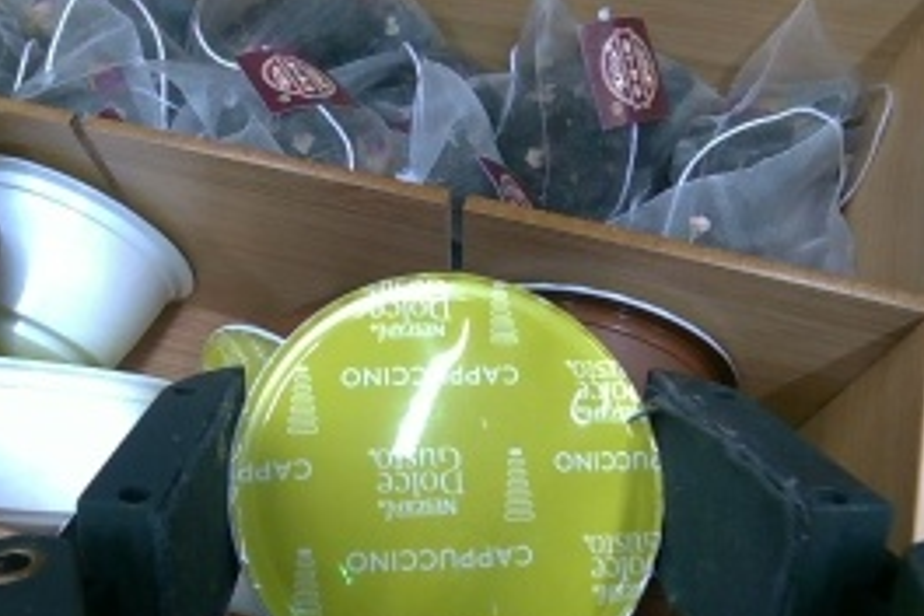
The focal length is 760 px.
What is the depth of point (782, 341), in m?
0.121
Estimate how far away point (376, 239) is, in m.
0.135
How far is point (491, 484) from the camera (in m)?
0.080
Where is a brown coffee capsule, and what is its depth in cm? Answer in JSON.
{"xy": [446, 495], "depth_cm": 7.9}
